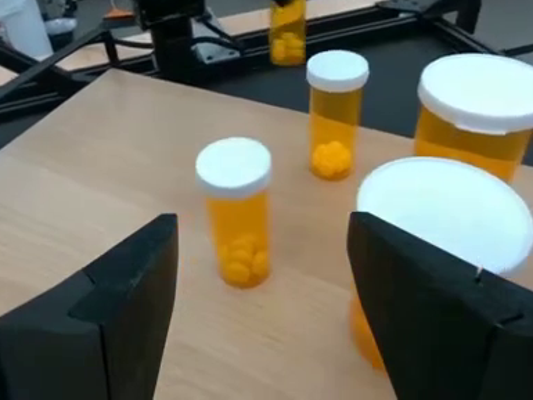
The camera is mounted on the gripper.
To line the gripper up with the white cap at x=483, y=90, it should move 86 mm right and 20 mm up.
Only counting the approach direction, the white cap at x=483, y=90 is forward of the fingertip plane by 65 mm.
